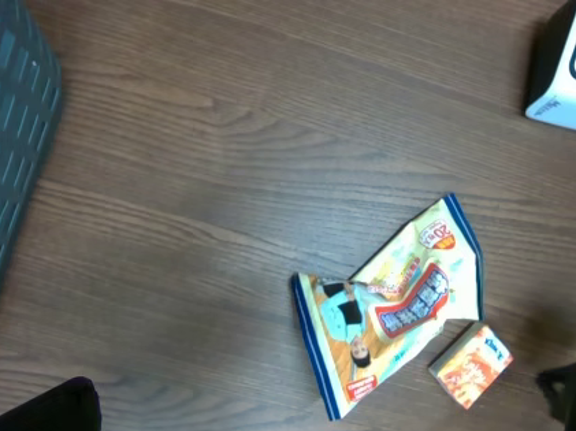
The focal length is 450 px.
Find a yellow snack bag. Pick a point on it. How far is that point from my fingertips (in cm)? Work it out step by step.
Where the fingertips would meet: pixel (322, 404), depth ≈ 9.5 cm
Yellow snack bag: pixel (374, 315), depth ≈ 42.1 cm
Ahead = object depth - fingertip depth = 42.1 - 9.5 = 32.6 cm
Right of the fingertips ≈ 4.6 cm
Down from the fingertips ≈ 3.0 cm
Straight-line distance = √(ahead² + right² + down²) = √(32.6² + 4.6² + 3.0²) = 33.1 cm
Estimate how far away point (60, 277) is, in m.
0.417
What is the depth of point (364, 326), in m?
0.407
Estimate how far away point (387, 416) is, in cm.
46.6
